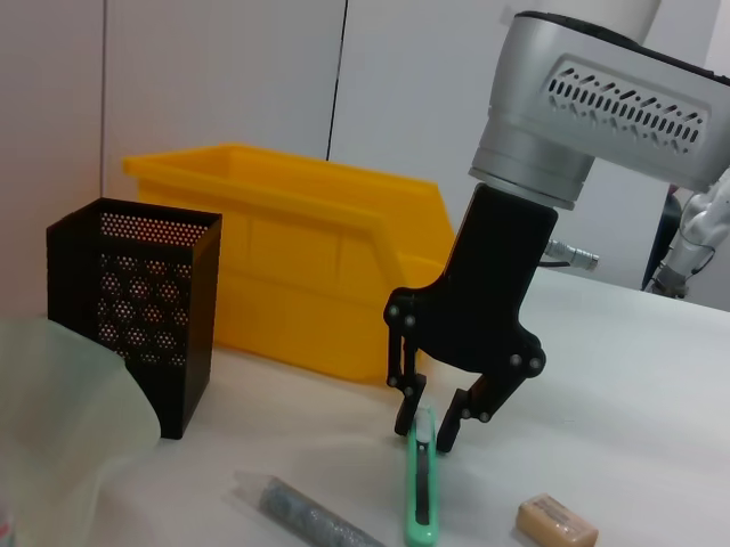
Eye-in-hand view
Comparing the point at <573, 520> and the point at <374, 94>, the smaller distance from the camera belongs to the point at <573, 520>.
Along the camera's viewing axis, the point at <145, 362> is 364 mm out.
Seen from the camera, of the knife at pixel <420, 484> and the point at <391, 277> the further one is the point at <391, 277>.
The point at <317, 94> sits 821 mm from the camera.
The range from the camera to the point at <162, 225> is 411 mm.
The range from the camera to the point at <544, 43> is 275 mm.
